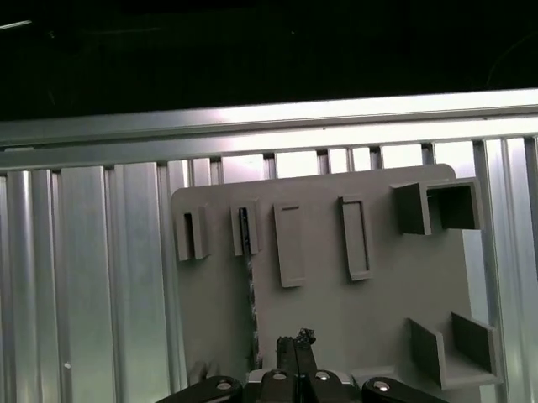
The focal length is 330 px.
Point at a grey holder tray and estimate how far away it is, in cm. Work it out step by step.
Pixel: (345, 269)
Edges: (182, 306), (466, 282)
Span in the image = √((466 − 182)² + (306 − 282)²) = 285 px
True span ≈ 20.6 cm
Depth = focal length × true span ÷ span in the image = 330 × 20.6 ÷ 285 = 23.9 cm
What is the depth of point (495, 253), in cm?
24.7
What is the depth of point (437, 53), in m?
1.019
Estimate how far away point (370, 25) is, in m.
1.021
